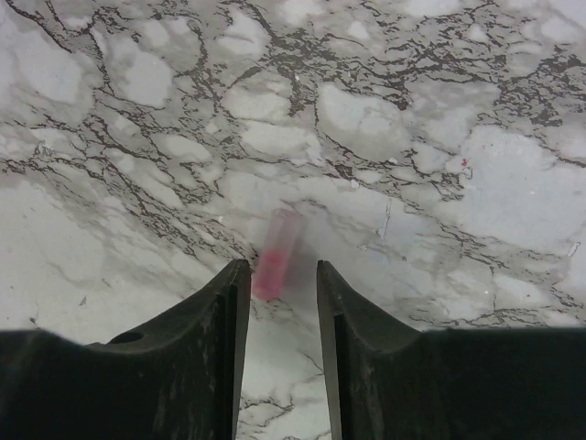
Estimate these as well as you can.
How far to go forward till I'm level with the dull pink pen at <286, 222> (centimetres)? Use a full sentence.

To be level with the dull pink pen at <286, 222>, the gripper must still advance 2.0 cm.

